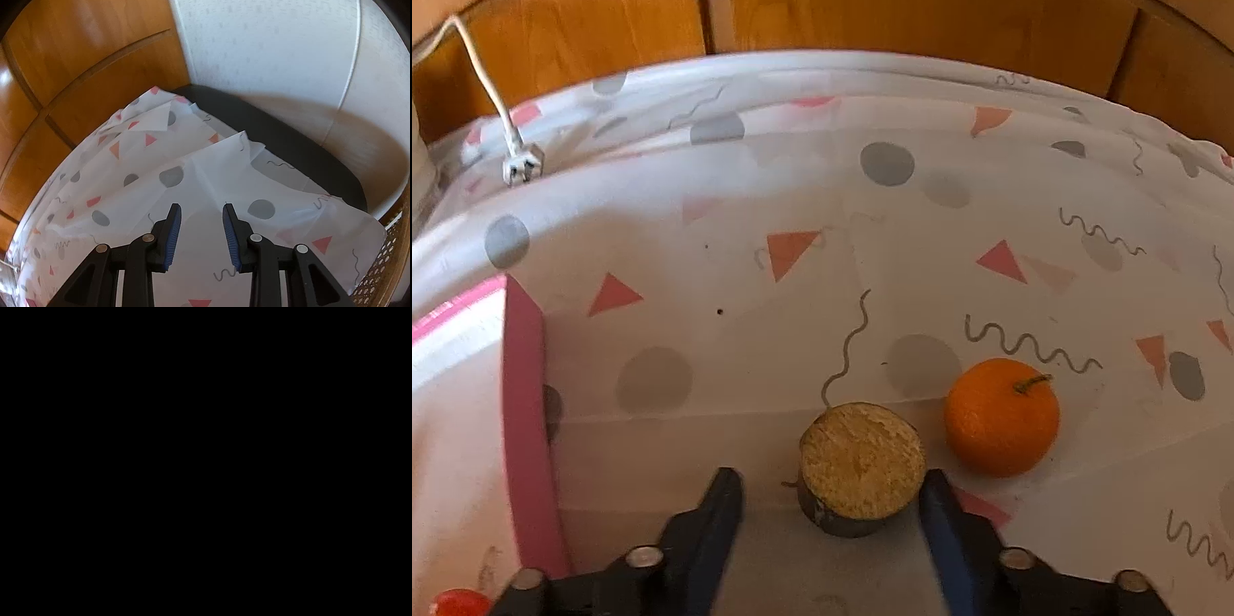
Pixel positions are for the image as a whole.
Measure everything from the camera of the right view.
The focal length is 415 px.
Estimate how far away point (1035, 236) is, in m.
0.198
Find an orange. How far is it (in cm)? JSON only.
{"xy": [1002, 417], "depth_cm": 11.4}
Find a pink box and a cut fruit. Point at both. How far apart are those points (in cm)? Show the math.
Pink box: at (525, 439), depth ≈ 11.0 cm
Cut fruit: at (863, 471), depth ≈ 10.9 cm
Gap in the image plane ≈ 11.1 cm
Depth gap = 11.0 − 10.9 = 0.1 cm
Total distance = √(gap in the image plane² + depth gap²) = √(11.1² + 0.1²) = 11.1 cm
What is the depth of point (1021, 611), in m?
0.059
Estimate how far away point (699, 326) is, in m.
0.160
